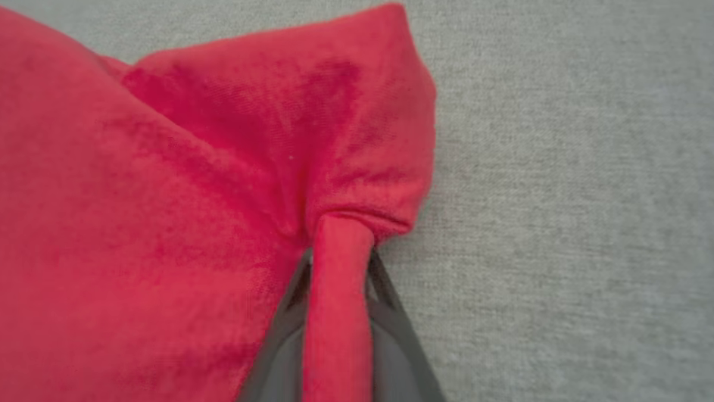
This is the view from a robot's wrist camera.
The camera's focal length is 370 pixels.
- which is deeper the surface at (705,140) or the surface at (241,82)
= surface at (705,140)
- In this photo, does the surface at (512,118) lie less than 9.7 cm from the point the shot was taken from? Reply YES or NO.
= NO
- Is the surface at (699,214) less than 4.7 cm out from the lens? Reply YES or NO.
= NO
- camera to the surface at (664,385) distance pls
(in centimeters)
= 8.6
